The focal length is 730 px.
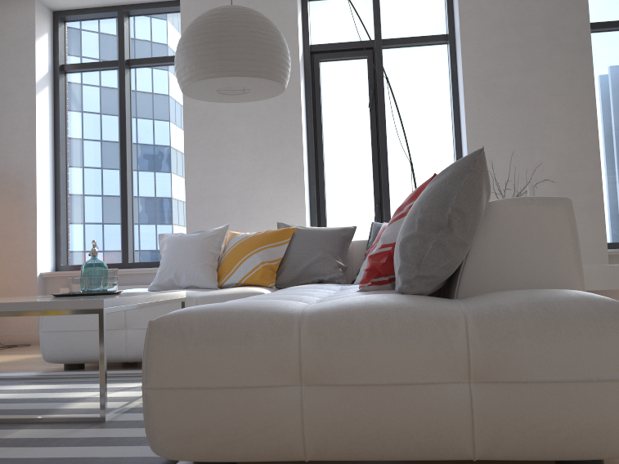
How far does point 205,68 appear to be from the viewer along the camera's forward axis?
345 centimetres

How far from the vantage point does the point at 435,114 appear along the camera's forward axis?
6.26 meters

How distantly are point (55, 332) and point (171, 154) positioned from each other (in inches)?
106

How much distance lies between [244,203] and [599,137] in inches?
119

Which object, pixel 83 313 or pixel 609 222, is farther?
pixel 609 222

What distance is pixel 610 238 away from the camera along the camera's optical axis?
19.9 ft

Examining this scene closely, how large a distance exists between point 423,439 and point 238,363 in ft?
1.60

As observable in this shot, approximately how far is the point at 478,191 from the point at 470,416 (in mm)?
673

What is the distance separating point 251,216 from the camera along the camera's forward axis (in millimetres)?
5906

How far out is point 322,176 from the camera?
629cm

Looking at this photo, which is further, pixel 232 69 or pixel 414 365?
pixel 232 69

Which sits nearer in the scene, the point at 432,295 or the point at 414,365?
the point at 414,365

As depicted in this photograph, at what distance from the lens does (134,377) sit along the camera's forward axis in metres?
3.66

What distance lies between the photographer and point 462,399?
1777 millimetres

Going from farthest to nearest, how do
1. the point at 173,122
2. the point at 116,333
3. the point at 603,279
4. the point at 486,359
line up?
the point at 173,122
the point at 116,333
the point at 603,279
the point at 486,359

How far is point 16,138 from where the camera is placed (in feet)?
20.2

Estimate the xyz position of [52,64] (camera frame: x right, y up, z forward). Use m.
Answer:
(-2.34, 1.53, 6.50)

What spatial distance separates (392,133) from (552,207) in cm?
409

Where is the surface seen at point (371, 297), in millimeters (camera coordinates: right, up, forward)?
(168, -178, 1984)

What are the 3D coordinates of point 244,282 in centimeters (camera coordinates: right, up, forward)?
(-41, -32, 457)

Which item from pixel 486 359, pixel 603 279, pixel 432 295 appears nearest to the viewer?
pixel 486 359

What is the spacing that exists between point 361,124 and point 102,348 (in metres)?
4.15

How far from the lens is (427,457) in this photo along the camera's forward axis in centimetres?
180
